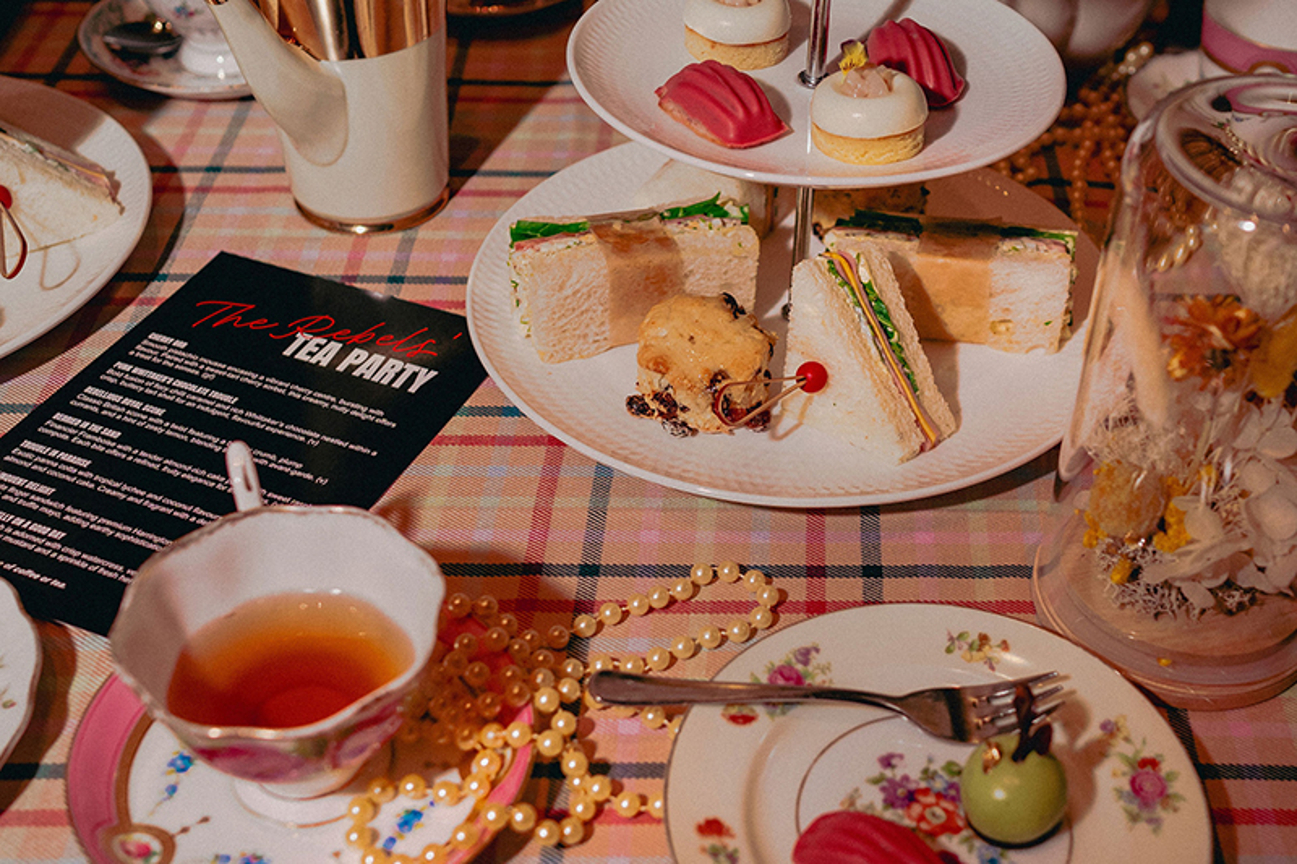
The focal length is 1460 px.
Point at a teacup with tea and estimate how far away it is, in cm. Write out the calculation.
Location: (281, 641)
Opposite edges: (119, 670), (436, 611)
Size in pixels = sqrt((436 - 119)^2 + (670 - 611)^2) = 322 px
Physical size ≈ 10.1 cm
Distance = focal length * physical size / size in pixels = 1460 * 10.1 / 322 = 45.8 cm
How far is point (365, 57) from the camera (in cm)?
65.2
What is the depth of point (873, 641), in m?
0.494
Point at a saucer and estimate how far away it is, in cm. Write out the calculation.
Location: (219, 809)
Opposite edges: (67, 783), (514, 799)
Size in pixels = sqrt((514 - 67)^2 + (799 - 783)^2) = 447 px
Physical size ≈ 13.9 cm
Distance = focal length * physical size / size in pixels = 1460 * 13.9 / 447 = 45.4 cm
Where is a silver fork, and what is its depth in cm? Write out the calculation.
Location: (918, 707)
Opposite edges: (587, 688), (1061, 704)
Size in pixels = sqrt((1061 - 587)^2 + (704 - 688)^2) = 474 px
Physical size ≈ 15.3 cm
Distance = focal length * physical size / size in pixels = 1460 * 15.3 / 474 = 47.1 cm
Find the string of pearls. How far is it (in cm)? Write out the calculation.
Location: (547, 688)
Opposite edges: (346, 840), (761, 571)
Size in pixels = sqrt((761 - 346)^2 + (840 - 571)^2) = 495 px
Physical size ≈ 16.6 cm
Distance = focal length * physical size / size in pixels = 1460 * 16.6 / 495 = 49.0 cm
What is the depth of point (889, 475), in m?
0.565
